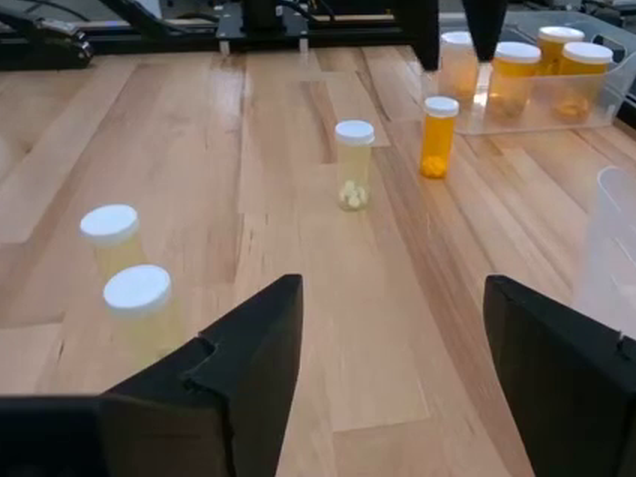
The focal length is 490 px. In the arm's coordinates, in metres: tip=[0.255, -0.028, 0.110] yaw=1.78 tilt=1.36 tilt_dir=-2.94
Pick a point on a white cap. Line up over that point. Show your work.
White cap: pixel (108, 224)
Going straight down, the gripper lands: below the image
Offset right in the image ≈ -0.133 m
Offset up in the image ≈ 0.119 m
Image right, in the arm's axes = (cos(yaw), sin(yaw)) = (cos(1.78), sin(1.78)) = (-0.208, 0.978)
Image up, in the arm's axes = (-sin(yaw), cos(yaw)) = (-0.978, -0.208)
Move = offset right × image right + offset up × image up = -0.133 × (-0.208, 0.978) + 0.119 × (-0.978, -0.208) = (-0.089, -0.155) m
New position = tip + move = (0.255, -0.028) + (-0.089, -0.155) = (0.166, -0.183) m
Length of the move = √((-0.089)² + (-0.155)²) = 0.179 m
Lined up to begin with (within 0.02 m)? 0.179 ≥ 0.02, so no
